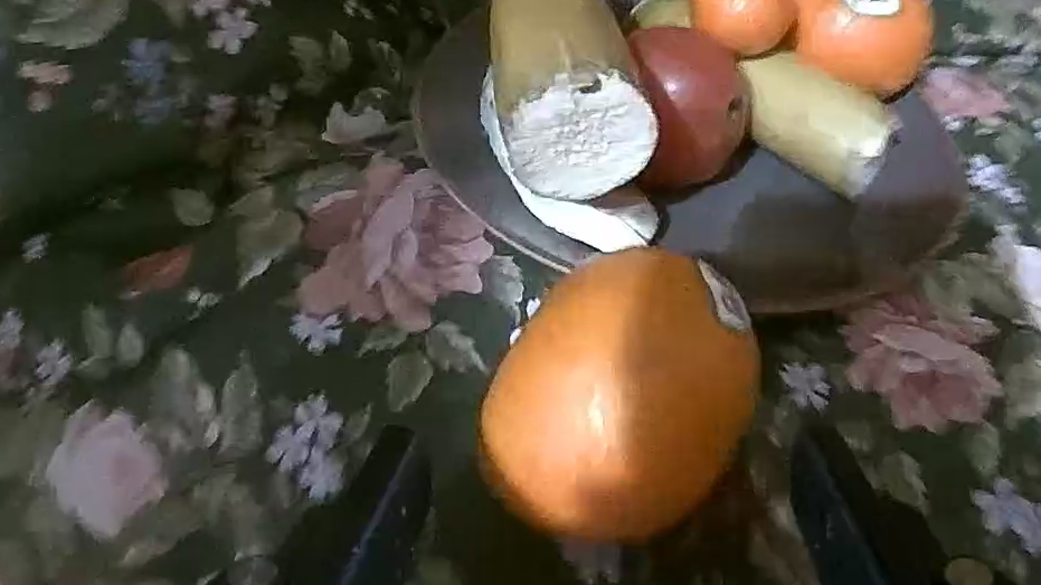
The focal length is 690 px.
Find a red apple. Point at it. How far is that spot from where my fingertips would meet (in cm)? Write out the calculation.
Where the fingertips would meet: pixel (610, 441), depth ≈ 13.1 cm
Red apple: pixel (696, 87), depth ≈ 19.2 cm
Forward = object depth − fingertip depth = 19.2 − 13.1 = 6.1 cm
Right of the fingertips ≈ 2.4 cm
Down from the fingertips ≈ -8.5 cm
Total distance = √(forward² + right² + down²) = √(6.1² + 2.4² + (-8.5)²) = 10.7 cm
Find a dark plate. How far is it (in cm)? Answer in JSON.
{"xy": [801, 249], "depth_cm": 20.6}
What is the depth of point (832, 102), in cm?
20.9
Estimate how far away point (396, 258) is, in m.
0.19
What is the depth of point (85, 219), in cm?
16.7
